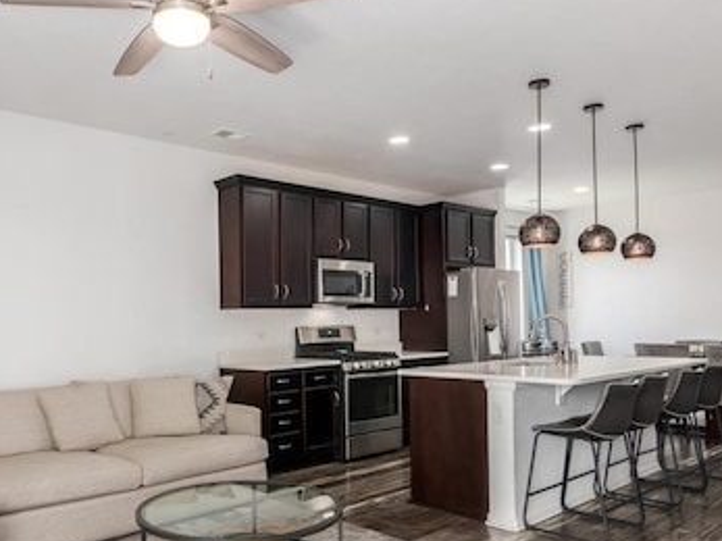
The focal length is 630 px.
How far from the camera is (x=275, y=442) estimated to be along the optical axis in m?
5.05

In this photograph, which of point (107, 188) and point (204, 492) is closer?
point (204, 492)

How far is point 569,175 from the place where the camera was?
23.8ft

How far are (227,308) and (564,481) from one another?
300cm

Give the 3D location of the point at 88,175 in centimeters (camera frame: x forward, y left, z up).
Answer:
(457, 207, 72)

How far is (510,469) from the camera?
3888mm

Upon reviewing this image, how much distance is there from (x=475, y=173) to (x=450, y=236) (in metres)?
0.69

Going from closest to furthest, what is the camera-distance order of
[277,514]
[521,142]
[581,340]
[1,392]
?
[277,514] → [1,392] → [521,142] → [581,340]

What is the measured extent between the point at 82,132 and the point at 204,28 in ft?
9.01

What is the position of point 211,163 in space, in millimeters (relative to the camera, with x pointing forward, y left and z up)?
(5488, 1337, 935)

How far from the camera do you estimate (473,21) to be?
3.37 metres

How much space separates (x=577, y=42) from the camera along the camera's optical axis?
147 inches

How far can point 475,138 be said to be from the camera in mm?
5494

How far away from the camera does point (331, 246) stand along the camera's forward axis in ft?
19.8

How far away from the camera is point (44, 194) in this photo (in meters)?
4.30

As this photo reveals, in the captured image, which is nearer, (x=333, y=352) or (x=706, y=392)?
(x=706, y=392)

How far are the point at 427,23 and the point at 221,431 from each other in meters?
2.94

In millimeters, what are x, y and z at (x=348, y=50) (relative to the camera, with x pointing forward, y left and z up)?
(3598, 95, 1190)

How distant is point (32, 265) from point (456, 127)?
336 cm

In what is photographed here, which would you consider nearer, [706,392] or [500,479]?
[500,479]

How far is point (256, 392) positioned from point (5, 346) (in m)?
1.98

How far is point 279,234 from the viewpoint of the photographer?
5.57 m

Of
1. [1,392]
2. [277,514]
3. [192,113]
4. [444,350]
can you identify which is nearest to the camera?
[277,514]
